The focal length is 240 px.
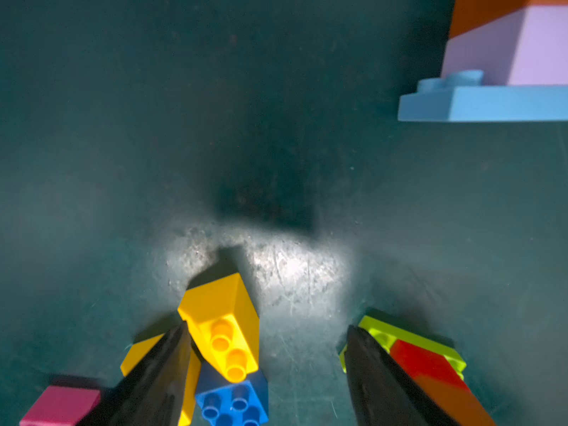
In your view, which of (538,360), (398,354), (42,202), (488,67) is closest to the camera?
(488,67)

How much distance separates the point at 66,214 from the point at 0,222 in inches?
1.29

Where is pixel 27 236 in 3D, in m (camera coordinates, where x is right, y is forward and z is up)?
(-0.126, 0.109, -0.011)

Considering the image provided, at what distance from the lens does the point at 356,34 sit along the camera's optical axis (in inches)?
3.70

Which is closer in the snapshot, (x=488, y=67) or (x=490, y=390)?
(x=488, y=67)

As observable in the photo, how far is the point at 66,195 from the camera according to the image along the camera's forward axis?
10.5 centimetres

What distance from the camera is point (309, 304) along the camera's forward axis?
0.435ft

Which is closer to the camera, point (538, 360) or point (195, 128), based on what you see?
point (195, 128)

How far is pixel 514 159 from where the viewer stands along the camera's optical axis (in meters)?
0.115

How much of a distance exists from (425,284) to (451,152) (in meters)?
0.064

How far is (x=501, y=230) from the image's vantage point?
126mm

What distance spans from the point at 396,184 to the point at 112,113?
12.9 centimetres

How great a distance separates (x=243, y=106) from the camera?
0.099 meters

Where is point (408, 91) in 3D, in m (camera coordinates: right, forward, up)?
(0.052, 0.103, 0.048)

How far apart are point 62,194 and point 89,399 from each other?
116 mm

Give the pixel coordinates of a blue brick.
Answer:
[232, 401]

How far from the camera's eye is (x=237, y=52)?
9.3 cm

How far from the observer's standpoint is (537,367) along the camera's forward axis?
15.8cm

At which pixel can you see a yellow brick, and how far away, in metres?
[221, 325], 0.100 metres
